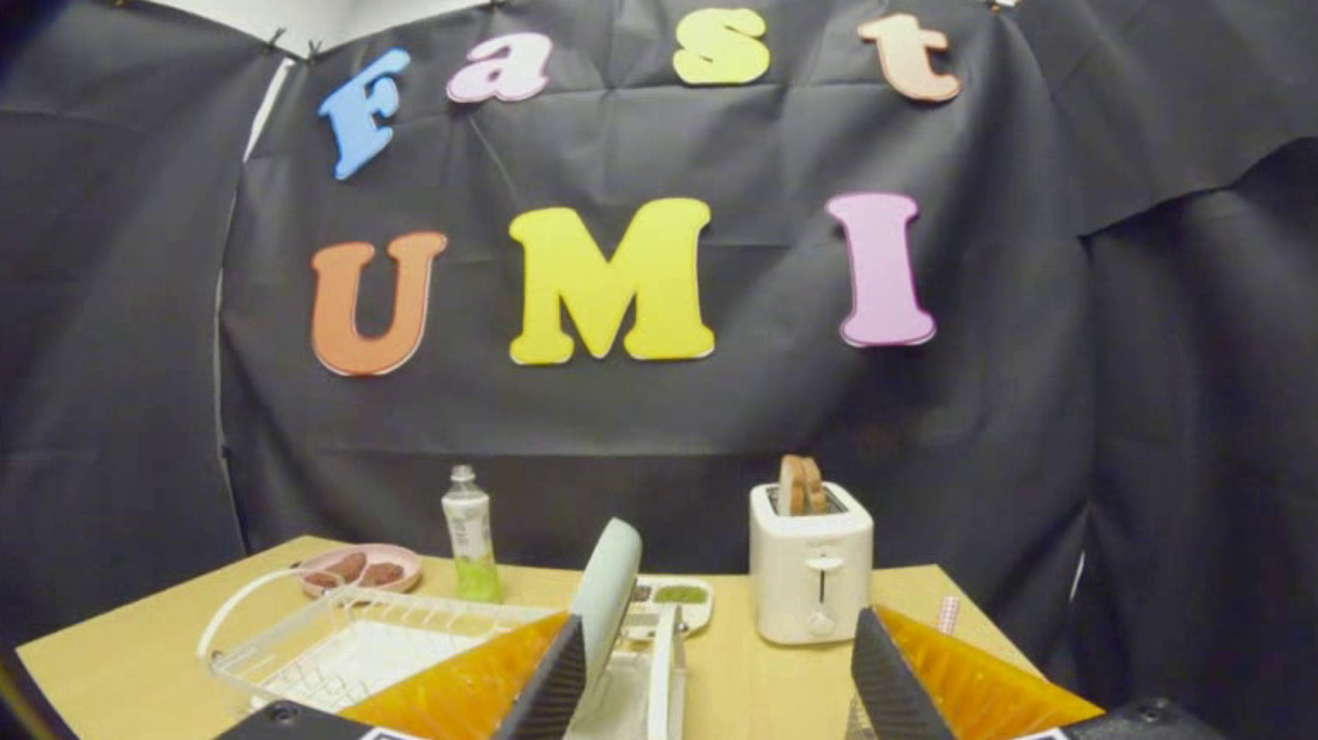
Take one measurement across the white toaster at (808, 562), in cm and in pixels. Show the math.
Actual size ≈ 12.5 cm
Opposite edges: (750, 564), (870, 561)
Size in the image = √((870 - 750)² + (564 - 561)²) = 120 px
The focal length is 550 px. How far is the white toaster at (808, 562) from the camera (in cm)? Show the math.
Distance = focal length · actual size / size in the image = 550 · 12.5 / 120 = 57.3 cm
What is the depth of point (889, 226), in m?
0.867
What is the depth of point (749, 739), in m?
0.368
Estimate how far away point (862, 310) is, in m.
0.878
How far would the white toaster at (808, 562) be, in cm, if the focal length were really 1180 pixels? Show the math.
Distance = focal length · actual size / size in the image = 1180 · 12.5 / 120 = 122.9 cm
